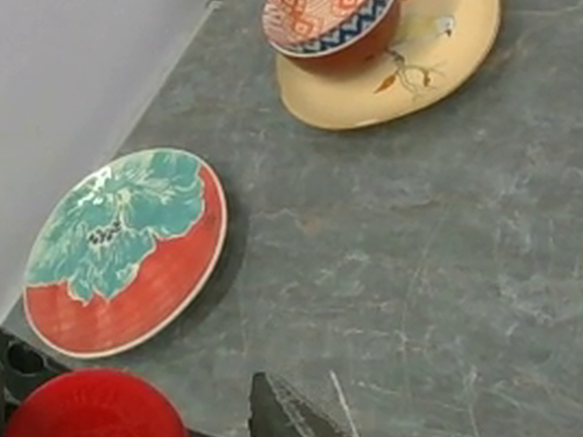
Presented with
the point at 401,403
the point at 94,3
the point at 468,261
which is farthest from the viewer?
the point at 94,3

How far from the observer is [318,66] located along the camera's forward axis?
744 mm

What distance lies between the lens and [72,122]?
0.910 m

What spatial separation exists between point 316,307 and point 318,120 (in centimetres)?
17.3

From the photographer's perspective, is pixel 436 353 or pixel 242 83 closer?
pixel 436 353

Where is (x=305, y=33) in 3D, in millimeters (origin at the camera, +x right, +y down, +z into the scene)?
(9, -157, 751)

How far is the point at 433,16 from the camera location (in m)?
0.773

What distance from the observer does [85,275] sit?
0.783 metres

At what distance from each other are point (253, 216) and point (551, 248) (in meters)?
0.247

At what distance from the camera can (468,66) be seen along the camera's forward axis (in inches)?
28.08

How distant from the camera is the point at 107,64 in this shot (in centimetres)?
92.9

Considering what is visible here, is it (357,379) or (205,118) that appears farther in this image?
(205,118)

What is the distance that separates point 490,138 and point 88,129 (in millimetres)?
444

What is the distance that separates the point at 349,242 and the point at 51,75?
0.384 metres

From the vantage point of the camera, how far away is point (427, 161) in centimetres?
70.5

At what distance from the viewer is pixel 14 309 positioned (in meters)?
0.816

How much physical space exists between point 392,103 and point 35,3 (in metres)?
0.372

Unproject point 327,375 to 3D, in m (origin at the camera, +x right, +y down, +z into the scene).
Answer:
(0.025, 0.116, 0.635)

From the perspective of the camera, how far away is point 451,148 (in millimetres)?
703

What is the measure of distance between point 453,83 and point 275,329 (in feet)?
0.788

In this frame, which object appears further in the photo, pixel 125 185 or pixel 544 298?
pixel 125 185

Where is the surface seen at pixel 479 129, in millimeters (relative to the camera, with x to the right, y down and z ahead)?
(142, -68, 702)

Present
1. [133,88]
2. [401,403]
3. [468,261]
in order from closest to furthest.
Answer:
1. [401,403]
2. [468,261]
3. [133,88]
